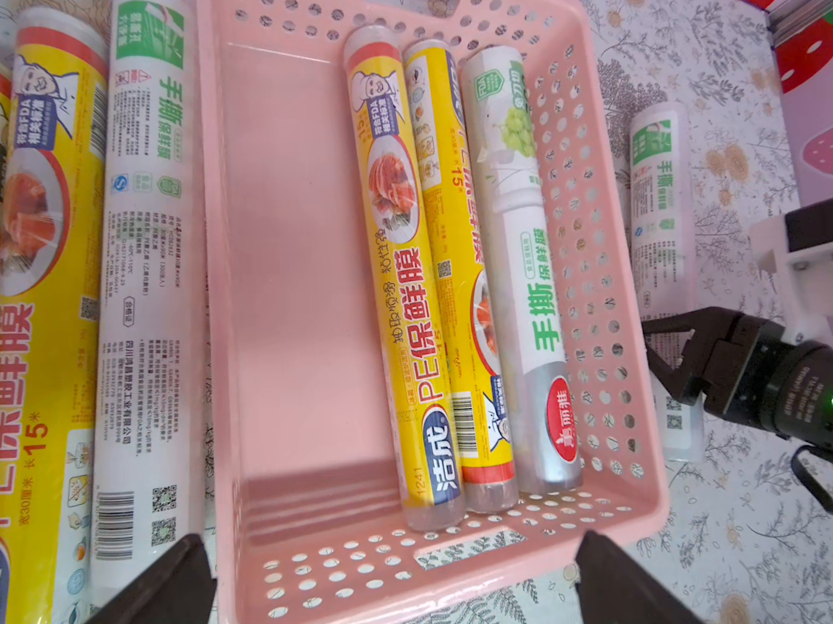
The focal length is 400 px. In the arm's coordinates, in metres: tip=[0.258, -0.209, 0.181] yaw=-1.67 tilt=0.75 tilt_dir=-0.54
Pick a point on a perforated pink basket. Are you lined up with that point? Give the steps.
Perforated pink basket: pixel (299, 607)
Going straight down, the gripper lands at: (303, 459)
Gap right in the image ≈ -0.009 m
Gap up in the image ≈ -0.051 m
Image right, in the arm's axes = (cos(yaw), sin(yaw)) = (cos(-1.67), sin(-1.67)) = (-0.099, -0.995)
Image up, in the arm's axes = (-sin(yaw), cos(yaw)) = (0.995, -0.099)
Move = gap right × image right + gap up × image up = -0.009 × (-0.099, -0.995) + (-0.051) × (0.995, -0.099) = (-0.050, 0.014) m
New position = tip + move = (0.258, -0.209) + (-0.050, 0.014) = (0.208, -0.195) m
Length of the move = √((-0.050)² + 0.014²) = 0.052 m
Lined up (within 0.02 m)? 0.052 ≥ 0.02, so no
